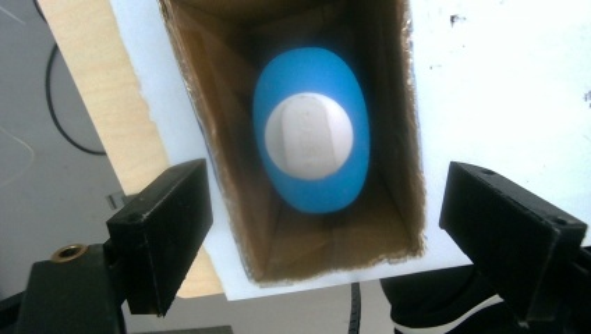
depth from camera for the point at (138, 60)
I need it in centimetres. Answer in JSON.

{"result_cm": 30.3}

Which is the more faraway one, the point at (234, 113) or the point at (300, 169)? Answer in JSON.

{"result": "point at (234, 113)"}

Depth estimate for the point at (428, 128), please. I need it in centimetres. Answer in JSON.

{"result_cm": 29.1}

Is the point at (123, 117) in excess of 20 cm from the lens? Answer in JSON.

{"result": true}

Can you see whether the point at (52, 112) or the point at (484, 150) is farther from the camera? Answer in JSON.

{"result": "point at (52, 112)"}

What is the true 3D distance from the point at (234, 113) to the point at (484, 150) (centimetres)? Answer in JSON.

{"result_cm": 24.8}

